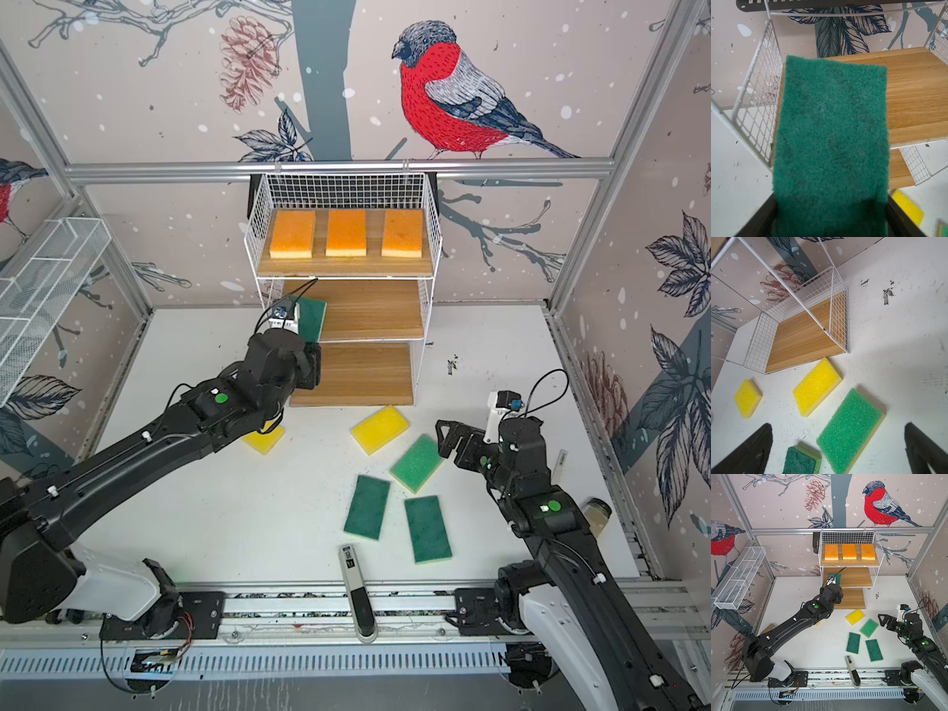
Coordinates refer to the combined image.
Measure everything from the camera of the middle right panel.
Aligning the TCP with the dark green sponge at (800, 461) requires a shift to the left.
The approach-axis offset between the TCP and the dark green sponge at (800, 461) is 7 cm.
